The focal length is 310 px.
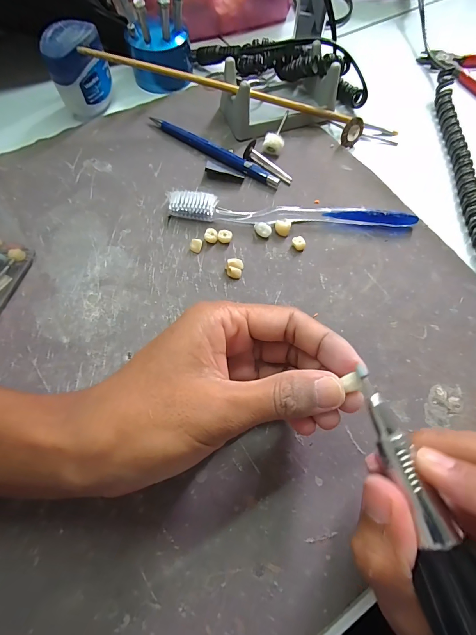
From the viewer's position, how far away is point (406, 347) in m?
0.206

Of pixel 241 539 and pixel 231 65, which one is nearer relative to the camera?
pixel 241 539

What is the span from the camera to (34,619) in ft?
0.485

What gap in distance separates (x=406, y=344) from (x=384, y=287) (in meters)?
0.043

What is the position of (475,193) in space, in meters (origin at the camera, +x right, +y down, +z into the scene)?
(0.190, -0.099, 0.251)

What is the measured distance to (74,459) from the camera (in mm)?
120

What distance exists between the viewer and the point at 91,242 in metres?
0.233

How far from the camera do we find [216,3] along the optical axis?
32.6 centimetres

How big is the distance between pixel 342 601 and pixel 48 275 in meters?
0.259

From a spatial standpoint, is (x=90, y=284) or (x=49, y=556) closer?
(x=49, y=556)

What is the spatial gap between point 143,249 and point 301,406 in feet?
0.537

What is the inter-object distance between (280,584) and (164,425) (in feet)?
0.359

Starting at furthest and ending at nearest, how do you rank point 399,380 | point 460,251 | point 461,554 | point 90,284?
point 460,251 → point 90,284 → point 399,380 → point 461,554

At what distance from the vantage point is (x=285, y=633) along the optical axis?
14.7cm

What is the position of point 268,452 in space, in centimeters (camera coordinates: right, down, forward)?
(1.7, 7.7, 17.9)

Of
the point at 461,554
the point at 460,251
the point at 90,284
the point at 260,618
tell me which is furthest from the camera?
the point at 460,251

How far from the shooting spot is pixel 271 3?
353 mm

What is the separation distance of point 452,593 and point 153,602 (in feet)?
0.426

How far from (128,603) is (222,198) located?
260 mm

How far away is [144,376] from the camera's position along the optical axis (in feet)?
0.434

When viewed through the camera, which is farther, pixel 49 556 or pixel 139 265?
pixel 139 265

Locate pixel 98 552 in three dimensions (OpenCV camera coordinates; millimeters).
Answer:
(-70, 119, 158)

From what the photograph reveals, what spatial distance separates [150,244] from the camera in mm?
234
